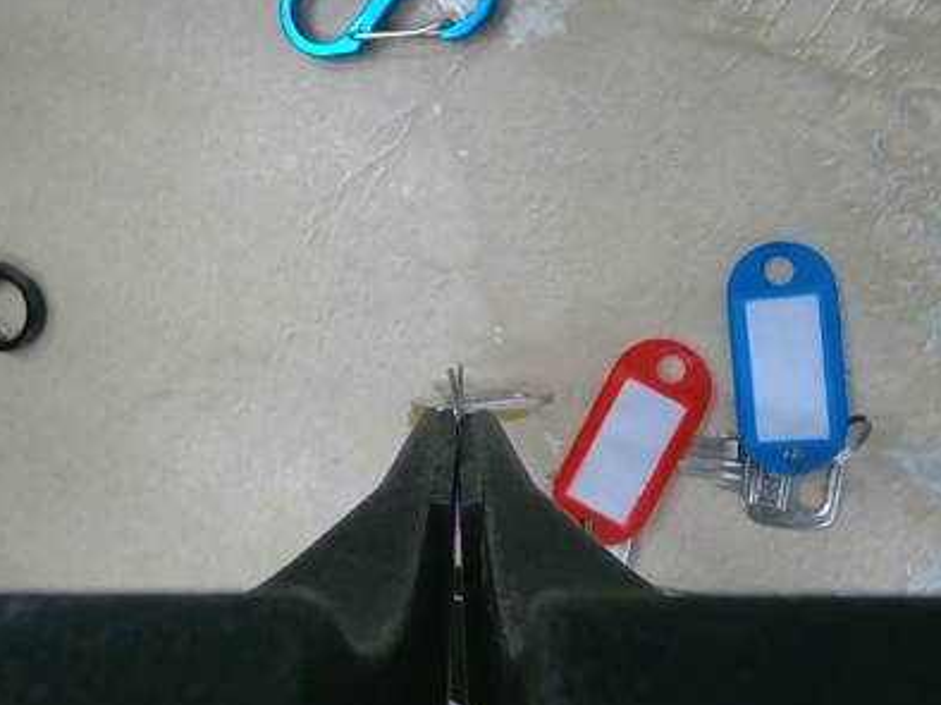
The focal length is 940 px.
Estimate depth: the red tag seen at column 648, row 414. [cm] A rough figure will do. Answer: 20cm.
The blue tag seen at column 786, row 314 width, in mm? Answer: 22mm.
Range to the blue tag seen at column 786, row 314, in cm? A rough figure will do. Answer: 19cm.
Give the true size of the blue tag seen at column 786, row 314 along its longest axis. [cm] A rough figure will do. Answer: 5cm.
